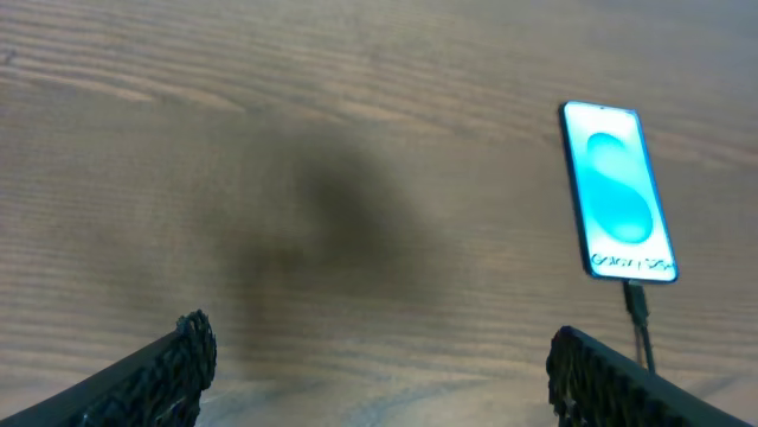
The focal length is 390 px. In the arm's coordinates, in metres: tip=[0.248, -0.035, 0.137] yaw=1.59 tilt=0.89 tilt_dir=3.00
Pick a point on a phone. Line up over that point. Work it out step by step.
Phone: at (628, 249)
Going straight down, the gripper lands at: (330, 368)
Offset right in the image: about 0.218 m
Offset up in the image: about 0.087 m
Image right, in the arm's axes = (cos(yaw), sin(yaw)) = (cos(1.59), sin(1.59)) = (-0.019, 1.000)
Image up, in the arm's axes = (-sin(yaw), cos(yaw)) = (-1.000, -0.019)
Move = offset right * image right + offset up * image up = 0.218 * (-0.019, 1.000) + 0.087 * (-1.000, -0.019) = (-0.091, 0.216) m
Target = tip + move = (0.248, -0.035) + (-0.091, 0.216) = (0.157, 0.181) m
Length of the move = sqrt((-0.091)^2 + 0.216^2) = 0.234 m
Already lined up (within 0.02 m)? 0.234 >= 0.02, so no
